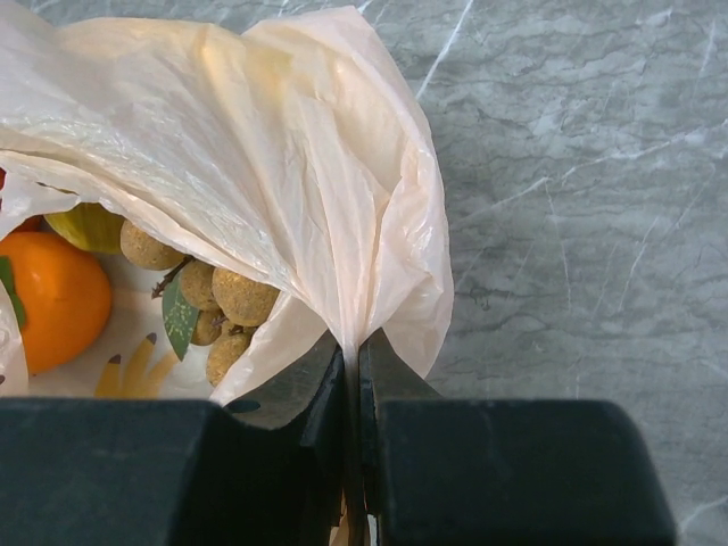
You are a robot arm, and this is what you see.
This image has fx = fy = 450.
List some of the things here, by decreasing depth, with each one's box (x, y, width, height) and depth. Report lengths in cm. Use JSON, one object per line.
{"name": "orange persimmon", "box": [0, 232, 111, 142], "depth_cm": 23.3}
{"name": "green leaf", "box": [0, 256, 26, 73], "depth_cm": 22.0}
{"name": "yellow-green fruit", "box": [213, 268, 66, 58], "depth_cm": 18.3}

